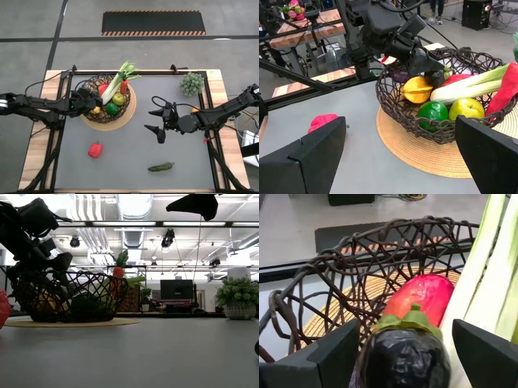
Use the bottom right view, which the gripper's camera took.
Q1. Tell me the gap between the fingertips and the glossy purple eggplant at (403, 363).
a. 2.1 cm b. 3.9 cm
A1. a. 2.1 cm

